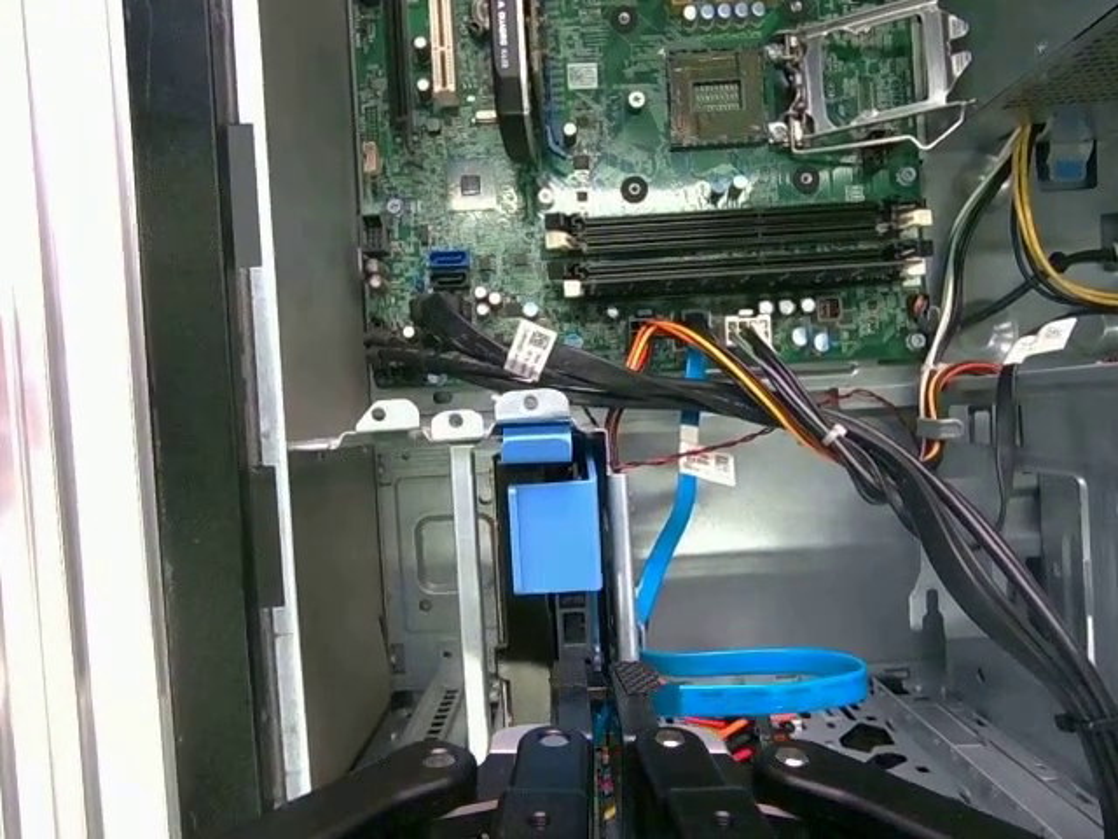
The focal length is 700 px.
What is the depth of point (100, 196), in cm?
14.9
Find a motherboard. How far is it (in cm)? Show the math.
Location: (580, 166)
Edges: (362, 181), (919, 181)
Span in pixels = 919 - 362 = 557 px
Real span ≈ 24.4 cm
Distance = focal length · real span / span in pixels = 700 · 24.4 / 557 = 30.7 cm
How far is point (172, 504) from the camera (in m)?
0.149
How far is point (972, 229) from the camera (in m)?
0.295
